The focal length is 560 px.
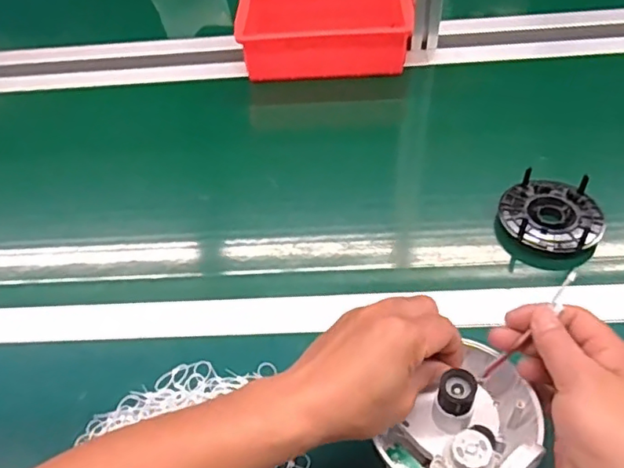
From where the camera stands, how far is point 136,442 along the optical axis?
317mm

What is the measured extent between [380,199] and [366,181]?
0.155 feet

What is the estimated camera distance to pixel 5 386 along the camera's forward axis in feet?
1.626

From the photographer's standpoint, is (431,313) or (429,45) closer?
(431,313)

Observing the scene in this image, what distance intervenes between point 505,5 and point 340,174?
1.908ft

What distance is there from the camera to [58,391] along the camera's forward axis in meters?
0.490

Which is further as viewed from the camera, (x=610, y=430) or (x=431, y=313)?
(x=431, y=313)

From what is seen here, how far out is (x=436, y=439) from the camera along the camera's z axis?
38.1 cm

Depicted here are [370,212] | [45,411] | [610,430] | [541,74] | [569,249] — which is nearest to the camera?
[610,430]

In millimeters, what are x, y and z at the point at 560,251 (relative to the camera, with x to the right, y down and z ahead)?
(248, 18, 569)

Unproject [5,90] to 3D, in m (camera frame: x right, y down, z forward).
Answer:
(-0.487, -0.227, 0.891)

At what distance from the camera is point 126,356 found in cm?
51.0

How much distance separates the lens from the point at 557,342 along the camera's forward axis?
0.357 metres

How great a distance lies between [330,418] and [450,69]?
660mm

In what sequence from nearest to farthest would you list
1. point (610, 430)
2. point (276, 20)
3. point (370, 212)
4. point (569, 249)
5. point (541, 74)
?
point (610, 430)
point (569, 249)
point (541, 74)
point (276, 20)
point (370, 212)

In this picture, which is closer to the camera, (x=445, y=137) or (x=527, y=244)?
(x=527, y=244)

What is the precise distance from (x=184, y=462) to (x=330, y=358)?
106 millimetres

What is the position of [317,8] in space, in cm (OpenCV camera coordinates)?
(0.8, -34.8, 87.9)

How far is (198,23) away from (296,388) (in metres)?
0.991

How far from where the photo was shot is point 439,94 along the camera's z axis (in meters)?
0.881

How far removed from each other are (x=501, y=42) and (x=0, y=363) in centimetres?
76.2

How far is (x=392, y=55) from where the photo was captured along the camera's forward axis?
76.9cm

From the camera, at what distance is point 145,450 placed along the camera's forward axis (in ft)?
1.022
